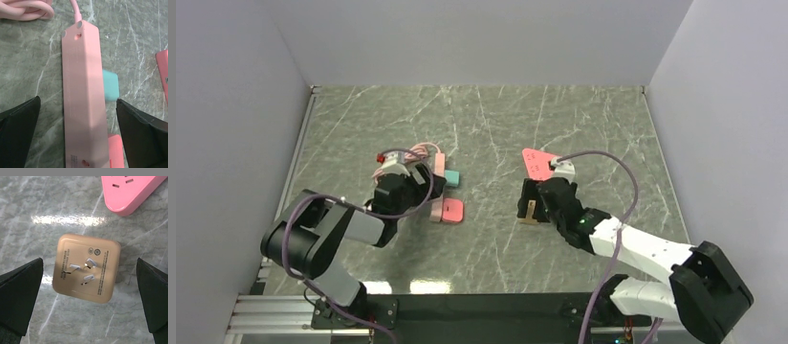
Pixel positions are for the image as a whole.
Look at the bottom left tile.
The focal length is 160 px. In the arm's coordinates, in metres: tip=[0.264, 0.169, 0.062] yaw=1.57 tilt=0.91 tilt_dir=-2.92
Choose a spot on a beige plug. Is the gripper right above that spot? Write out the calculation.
Beige plug: pixel (86, 267)
Going straight down, the gripper lands at: (88, 263)
Gap right in the picture ≈ -0.001 m
Gap up in the picture ≈ -0.003 m
Picture right, in the arm's axes = (cos(yaw), sin(yaw)) = (cos(1.57), sin(1.57)) = (0.001, 1.000)
Picture up, in the arm's axes = (-sin(yaw), cos(yaw)) = (-1.000, 0.001)
Move = gap right × picture right + gap up × picture up = -0.001 × (0.001, 1.000) + (-0.003) × (-1.000, 0.001) = (0.003, -0.001) m
New position = tip + move = (0.264, 0.169) + (0.003, -0.001) = (0.267, 0.168) m
Distance to move = √(0.003² + (-0.001)²) = 0.003 m
Lined up (within 0.02 m)? 0.003 < 0.02, so yes
